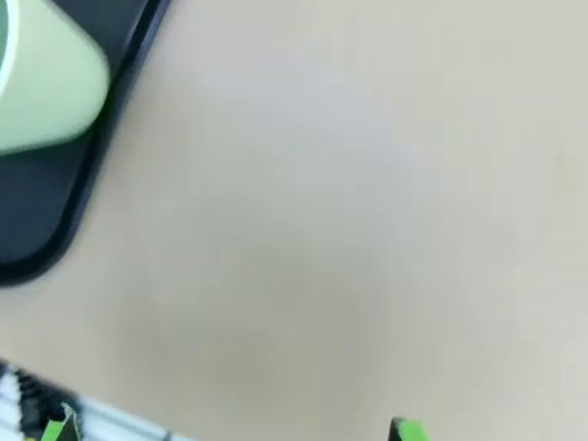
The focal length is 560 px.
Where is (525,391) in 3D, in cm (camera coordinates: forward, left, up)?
(34.5, -16.1, -11.2)

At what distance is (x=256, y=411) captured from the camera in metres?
0.33

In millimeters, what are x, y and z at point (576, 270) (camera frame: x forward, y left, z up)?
(338, -189, -29)

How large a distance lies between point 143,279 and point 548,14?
30.5 centimetres

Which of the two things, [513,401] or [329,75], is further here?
[513,401]

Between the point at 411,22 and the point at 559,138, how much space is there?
119mm

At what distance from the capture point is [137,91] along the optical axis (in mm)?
303

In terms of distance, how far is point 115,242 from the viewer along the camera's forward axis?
312 millimetres

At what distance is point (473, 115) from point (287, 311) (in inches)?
6.41

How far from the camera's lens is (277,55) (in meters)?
0.31

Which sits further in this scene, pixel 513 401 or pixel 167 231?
pixel 513 401

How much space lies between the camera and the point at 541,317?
0.34 meters

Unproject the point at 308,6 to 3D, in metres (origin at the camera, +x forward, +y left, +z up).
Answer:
(0.306, -0.010, 0.123)

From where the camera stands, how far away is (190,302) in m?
0.32

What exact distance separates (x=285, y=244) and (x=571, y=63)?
0.723 feet

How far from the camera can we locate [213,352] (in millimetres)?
324

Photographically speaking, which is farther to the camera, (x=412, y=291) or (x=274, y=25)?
(x=412, y=291)

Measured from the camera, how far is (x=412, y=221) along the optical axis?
32.5cm

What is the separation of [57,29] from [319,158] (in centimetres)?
16.6

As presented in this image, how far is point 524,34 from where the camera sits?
0.32 meters

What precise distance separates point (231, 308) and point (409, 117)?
0.15m
